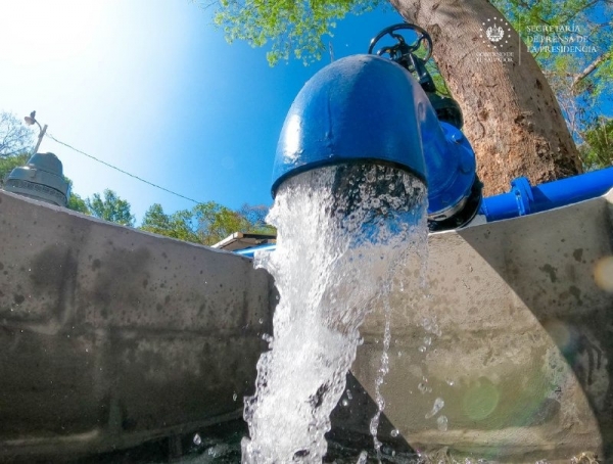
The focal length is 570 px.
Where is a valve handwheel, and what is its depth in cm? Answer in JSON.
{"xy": [402, 43], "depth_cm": 248.3}
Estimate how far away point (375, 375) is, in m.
2.562
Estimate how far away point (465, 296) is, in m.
2.454
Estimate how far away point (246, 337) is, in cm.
268.4
